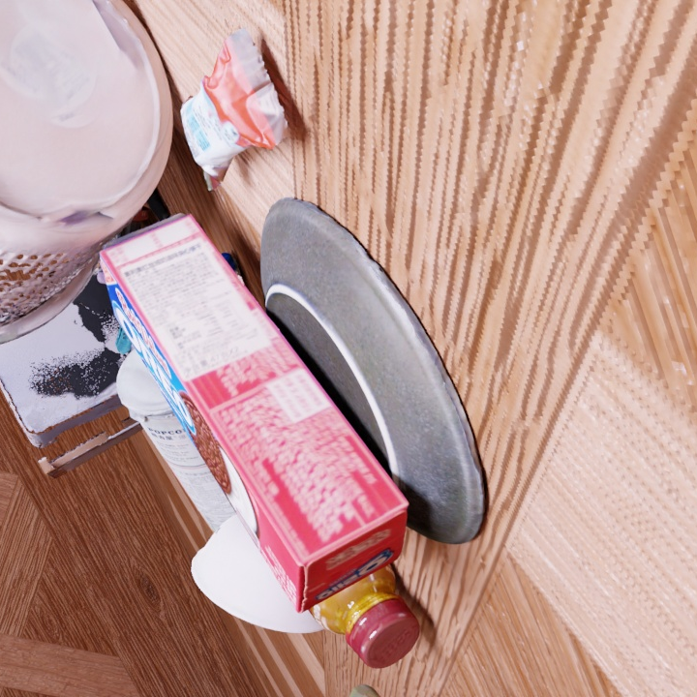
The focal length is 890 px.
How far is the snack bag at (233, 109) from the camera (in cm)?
38.1
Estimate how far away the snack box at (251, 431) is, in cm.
43.1
